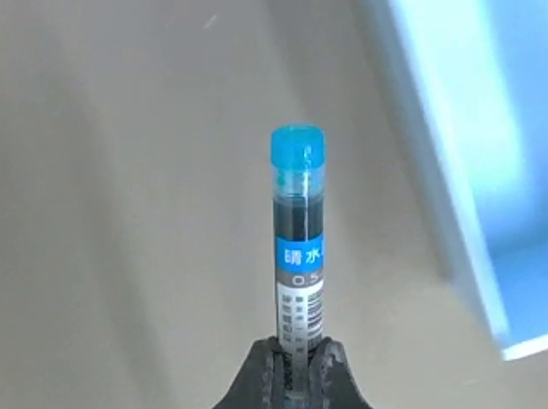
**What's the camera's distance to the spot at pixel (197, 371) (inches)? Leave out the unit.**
10.9

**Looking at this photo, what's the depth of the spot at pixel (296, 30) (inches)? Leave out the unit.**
10.1

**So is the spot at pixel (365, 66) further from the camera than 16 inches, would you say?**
Nope

